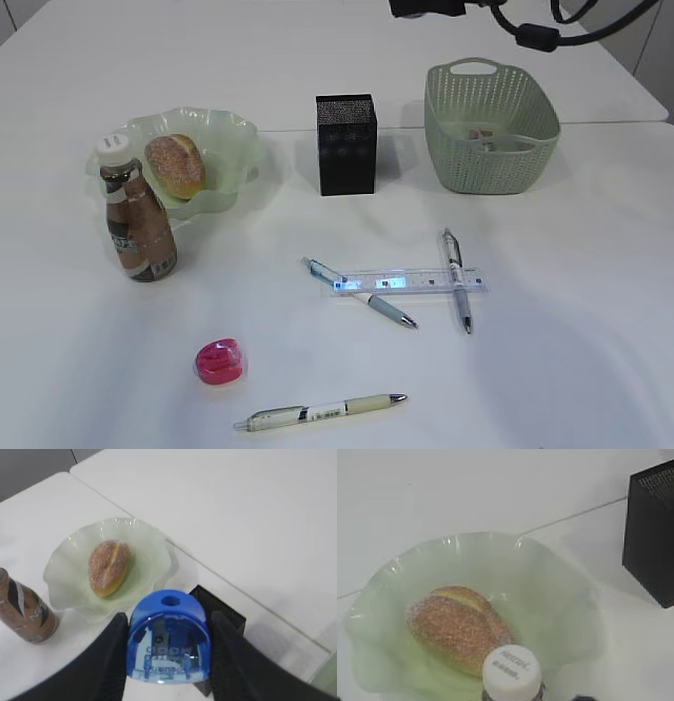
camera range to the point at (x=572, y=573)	51.0 centimeters
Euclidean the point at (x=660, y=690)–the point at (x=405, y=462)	45.8 centimeters
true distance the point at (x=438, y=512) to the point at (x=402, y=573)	15.8 centimeters
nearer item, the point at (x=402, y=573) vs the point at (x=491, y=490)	the point at (x=402, y=573)
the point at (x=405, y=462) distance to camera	75.8 centimeters
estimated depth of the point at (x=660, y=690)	47.8 centimeters
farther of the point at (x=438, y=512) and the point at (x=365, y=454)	the point at (x=365, y=454)
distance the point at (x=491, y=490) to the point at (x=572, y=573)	22.9 centimeters
